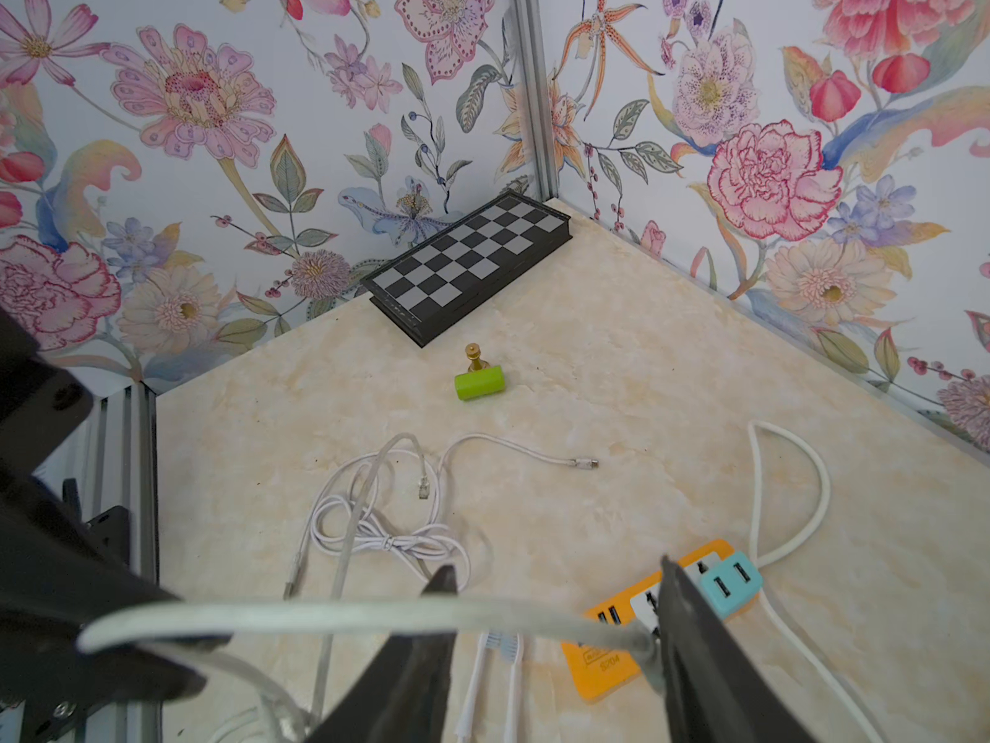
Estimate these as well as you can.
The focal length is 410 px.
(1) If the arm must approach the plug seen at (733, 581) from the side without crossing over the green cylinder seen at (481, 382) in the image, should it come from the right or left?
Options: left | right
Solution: right
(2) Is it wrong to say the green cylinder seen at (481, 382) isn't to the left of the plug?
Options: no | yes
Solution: yes
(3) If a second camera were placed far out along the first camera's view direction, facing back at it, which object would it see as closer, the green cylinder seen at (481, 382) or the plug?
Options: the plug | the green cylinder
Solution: the green cylinder
